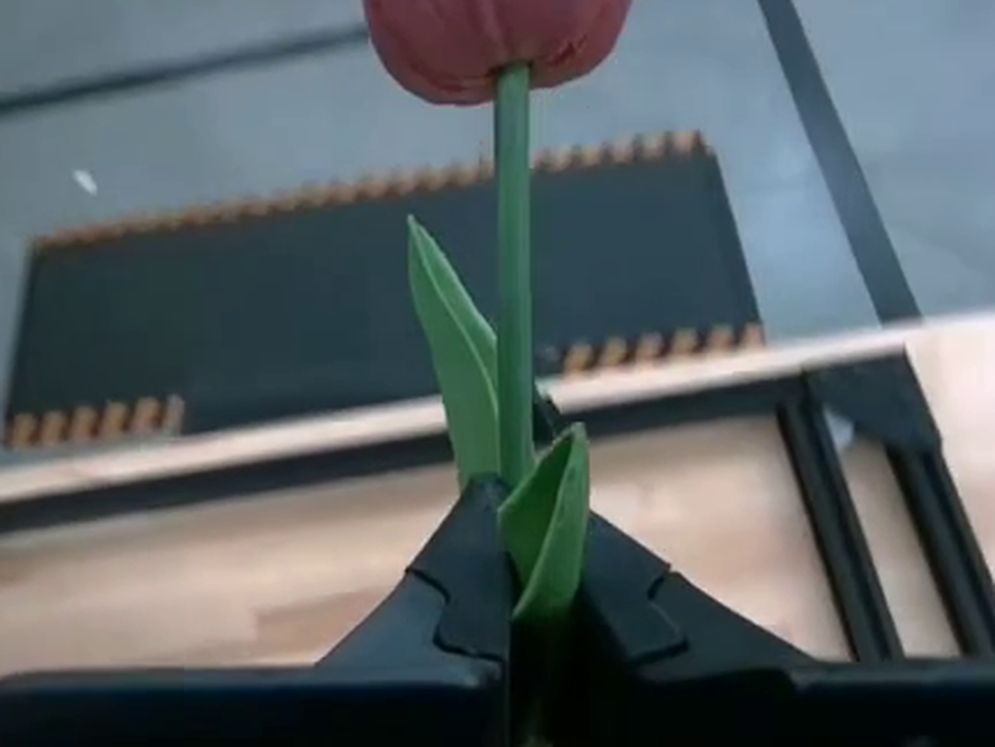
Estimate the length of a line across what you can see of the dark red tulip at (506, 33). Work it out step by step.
Physical size ≈ 3.3 cm
Opposite edges: (371, 33), (618, 33)
Size in pixels = 618 − 371 = 247 px
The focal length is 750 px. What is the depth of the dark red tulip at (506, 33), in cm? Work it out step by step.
Distance from the camera = focal length × physical size ÷ size in pixels = 750 × 3.3 ÷ 247 = 10.0 cm
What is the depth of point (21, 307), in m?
1.50
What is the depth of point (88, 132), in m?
1.70
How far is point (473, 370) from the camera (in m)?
0.12
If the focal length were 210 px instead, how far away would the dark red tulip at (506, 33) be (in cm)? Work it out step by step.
Distance from the camera = focal length × physical size ÷ size in pixels = 210 × 3.3 ÷ 247 = 2.8 cm
